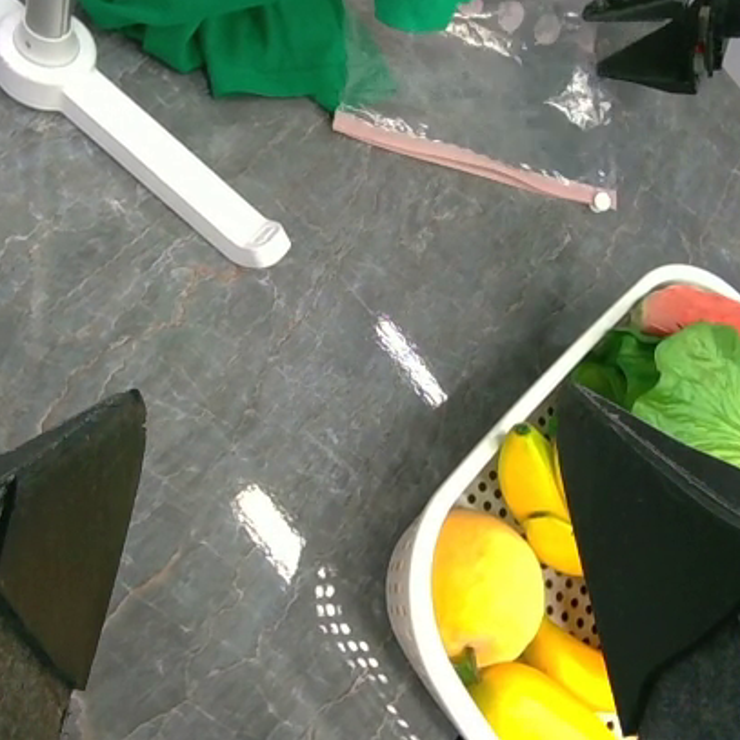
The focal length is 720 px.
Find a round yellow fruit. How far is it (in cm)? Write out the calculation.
Location: (484, 573)
Edges: (488, 515), (488, 664)
Size in pixels = 664 - 515 = 149 px
Physical size ≈ 7.6 cm
Distance = focal length · physical size / size in pixels = 720 · 7.6 / 149 = 36.7 cm
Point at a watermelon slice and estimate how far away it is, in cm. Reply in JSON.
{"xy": [675, 306], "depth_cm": 45.8}
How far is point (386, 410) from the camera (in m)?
0.458
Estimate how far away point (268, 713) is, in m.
0.369
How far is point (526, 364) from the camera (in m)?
0.517
